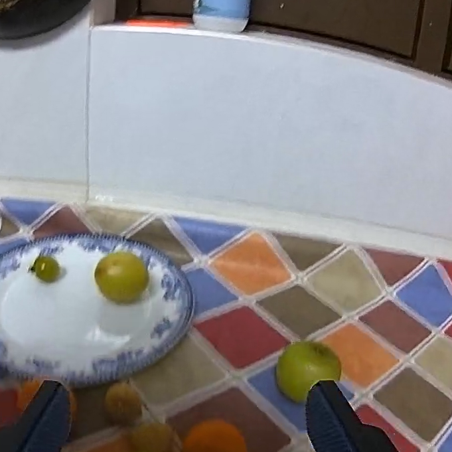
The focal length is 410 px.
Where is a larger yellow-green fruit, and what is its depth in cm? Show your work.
Position in the image: (121, 277)
Endpoints: (110, 253), (134, 301)
Size in the image = √((134 − 110)² + (301 − 253)²) = 54 px
Actual size ≈ 4.7 cm
Distance from the camera = focal length × actual size / size in the image = 410 × 4.7 / 54 = 35.7 cm
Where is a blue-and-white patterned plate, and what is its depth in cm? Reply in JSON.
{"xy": [33, 328], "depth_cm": 33.9}
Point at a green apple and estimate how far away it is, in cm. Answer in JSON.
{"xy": [306, 364], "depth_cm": 28.2}
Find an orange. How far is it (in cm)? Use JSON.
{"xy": [214, 448], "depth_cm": 22.6}
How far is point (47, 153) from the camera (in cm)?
44.8
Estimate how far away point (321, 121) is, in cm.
39.3
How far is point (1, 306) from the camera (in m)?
0.354
